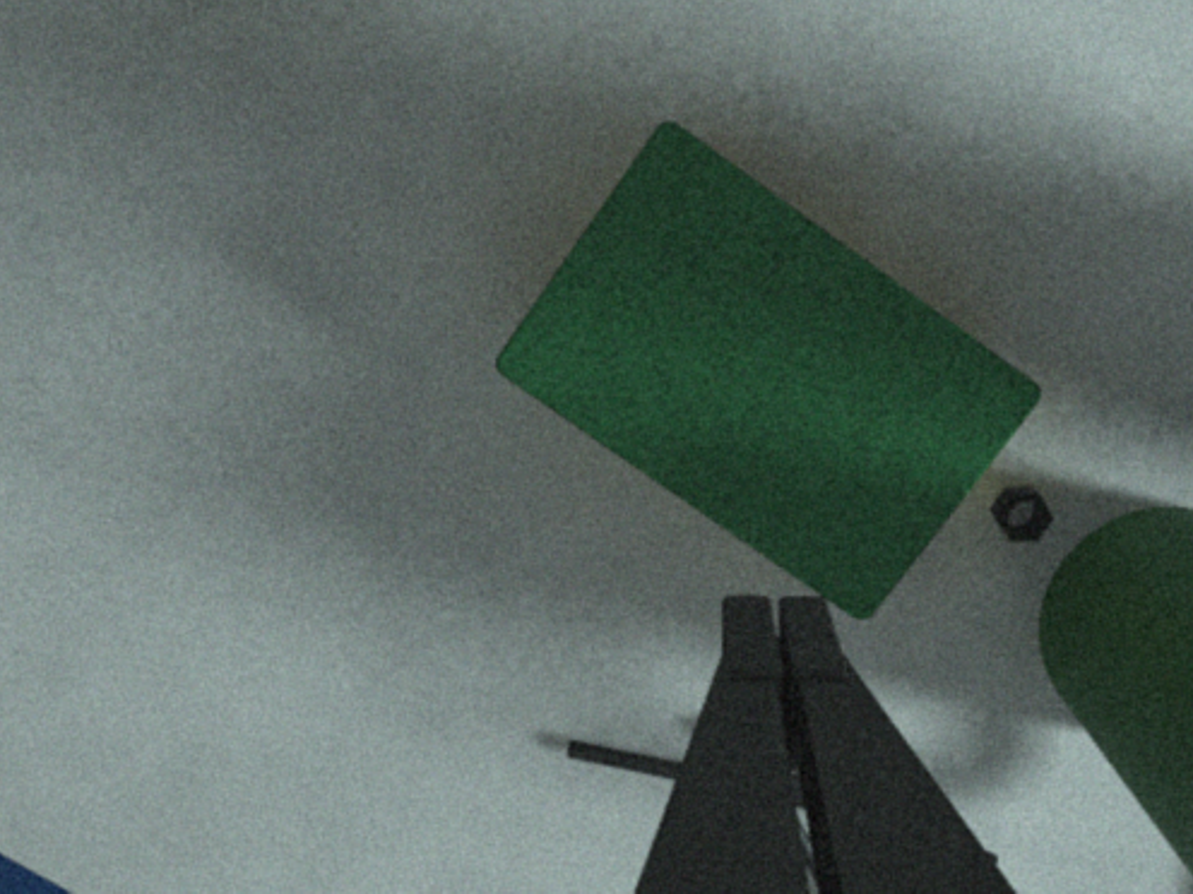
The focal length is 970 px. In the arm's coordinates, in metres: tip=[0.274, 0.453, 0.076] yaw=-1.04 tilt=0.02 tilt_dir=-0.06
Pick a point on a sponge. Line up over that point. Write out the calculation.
Sponge: pixel (766, 373)
Spot straight below the gripper: (734, 439)
Offset right in the picture ≈ 0.006 m
Offset up in the picture ≈ 0.015 m
Picture right, in the arm's axes = (cos(yaw), sin(yaw)) = (cos(-1.04), sin(-1.04)) = (0.506, -0.862)
Picture up, in the arm's axes = (-sin(yaw), cos(yaw)) = (0.862, 0.506)
Move = offset right · picture right + offset up · picture up = 0.006 · (0.506, -0.862) + 0.015 · (0.862, 0.506) = (0.016, 0.002) m
New position = tip + move = (0.274, 0.453) + (0.016, 0.002) = (0.290, 0.455) m
Length of the move = √(0.016² + 0.002²) = 0.016 m
Lined up before the move (within 0.02 m)? 0.016 < 0.02, so yes
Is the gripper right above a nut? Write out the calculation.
Nut: pixel (1033, 525)
Spot straight below the gripper: (734, 439)
Offset right in the picture ≈ 0.080 m
Offset up in the picture ≈ -0.031 m
Picture right, in the arm's axes = (cos(yaw), sin(yaw)) = (cos(-1.04), sin(-1.04)) = (0.506, -0.862)
Picture up, in the arm's axes = (-sin(yaw), cos(yaw)) = (0.862, 0.506)
Move = offset right · picture right + offset up · picture up = 0.080 · (0.506, -0.862) + (-0.031) · (0.862, 0.506) = (0.014, -0.085) m
New position = tip + move = (0.274, 0.453) + (0.014, -0.085) = (0.288, 0.368) m
Length of the move = √(0.014² + (-0.085)²) = 0.086 m
Lined up (within 0.02 m)? 0.086 ≥ 0.02, so no
